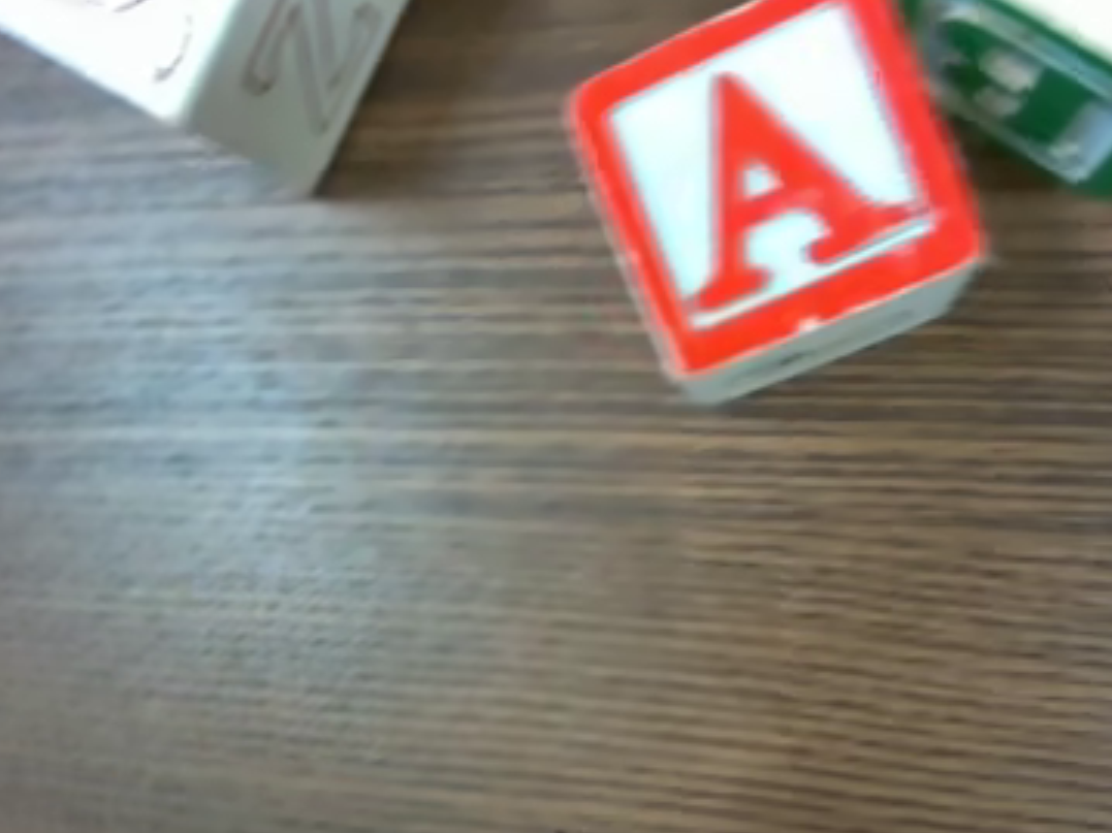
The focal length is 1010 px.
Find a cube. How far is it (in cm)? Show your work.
Position in the image: (779, 178)
Edges: (616, 251), (936, 117)
Span in the image = √((936 - 616)² + (251 - 117)²) = 347 px
Physical span ≈ 3.0 cm
Depth = focal length × physical span / span in the image = 1010 × 3.0 / 347 = 8.7 cm
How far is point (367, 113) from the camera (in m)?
0.130
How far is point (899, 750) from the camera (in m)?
0.119
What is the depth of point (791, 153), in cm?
8.9
